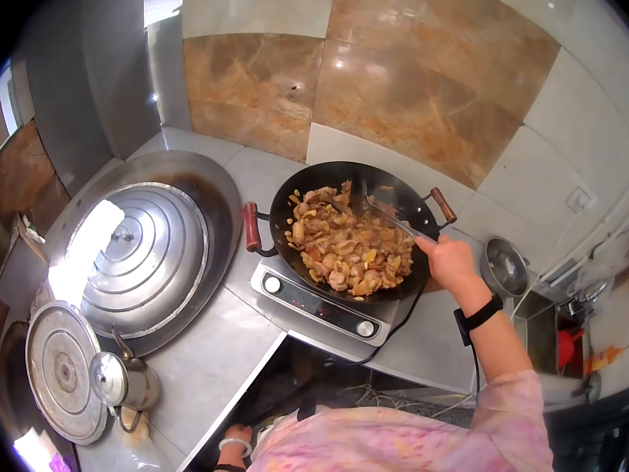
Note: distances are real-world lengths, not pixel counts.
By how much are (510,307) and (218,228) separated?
3.698 feet

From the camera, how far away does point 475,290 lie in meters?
0.30

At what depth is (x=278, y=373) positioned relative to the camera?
110.2 cm

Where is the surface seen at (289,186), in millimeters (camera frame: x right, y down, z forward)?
(-61, -120, 582)

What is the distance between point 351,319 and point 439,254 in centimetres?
24.9

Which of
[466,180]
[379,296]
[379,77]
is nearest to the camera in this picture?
[379,296]

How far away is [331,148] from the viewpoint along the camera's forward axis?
0.84 meters

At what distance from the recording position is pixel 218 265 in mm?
755

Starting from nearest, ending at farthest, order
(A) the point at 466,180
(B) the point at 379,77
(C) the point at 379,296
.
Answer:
(C) the point at 379,296 → (B) the point at 379,77 → (A) the point at 466,180

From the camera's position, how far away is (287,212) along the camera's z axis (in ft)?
1.89

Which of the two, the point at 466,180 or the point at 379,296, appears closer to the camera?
the point at 379,296

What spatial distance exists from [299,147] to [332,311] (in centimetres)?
60.8

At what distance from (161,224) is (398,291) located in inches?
31.51

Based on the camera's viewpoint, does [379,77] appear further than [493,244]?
No

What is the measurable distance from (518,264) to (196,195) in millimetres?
1337

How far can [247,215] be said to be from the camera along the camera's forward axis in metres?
0.48

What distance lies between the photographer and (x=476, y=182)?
0.65 metres

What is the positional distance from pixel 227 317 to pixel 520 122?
952 millimetres

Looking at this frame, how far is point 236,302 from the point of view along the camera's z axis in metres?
0.57

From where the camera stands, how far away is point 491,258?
736 millimetres

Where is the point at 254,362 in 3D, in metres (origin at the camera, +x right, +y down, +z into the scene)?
(-0.141, 0.285, 0.486)

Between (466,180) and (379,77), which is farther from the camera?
(466,180)

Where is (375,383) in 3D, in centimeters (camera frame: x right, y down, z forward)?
(31.3, 76.6, 106.5)
